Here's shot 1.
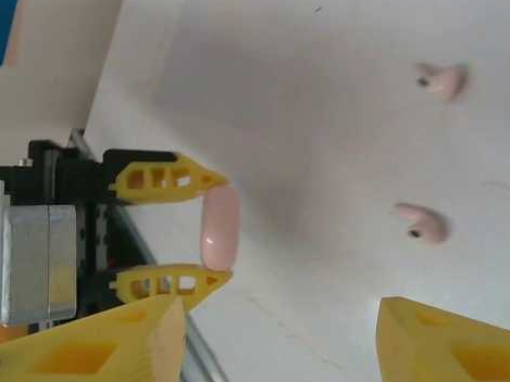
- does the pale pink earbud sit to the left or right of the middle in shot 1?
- Right.
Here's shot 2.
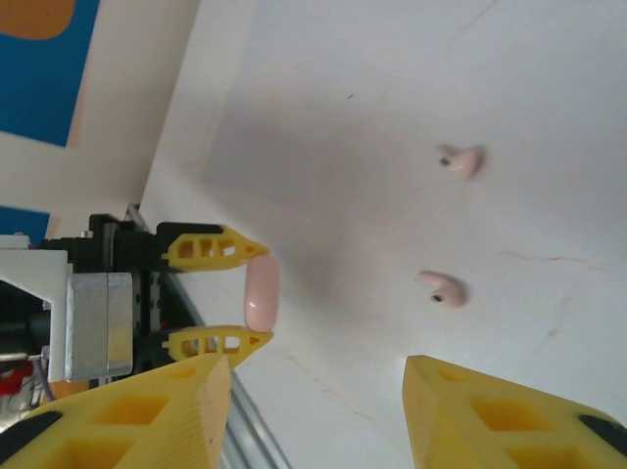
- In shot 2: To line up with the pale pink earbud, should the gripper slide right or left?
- Right.
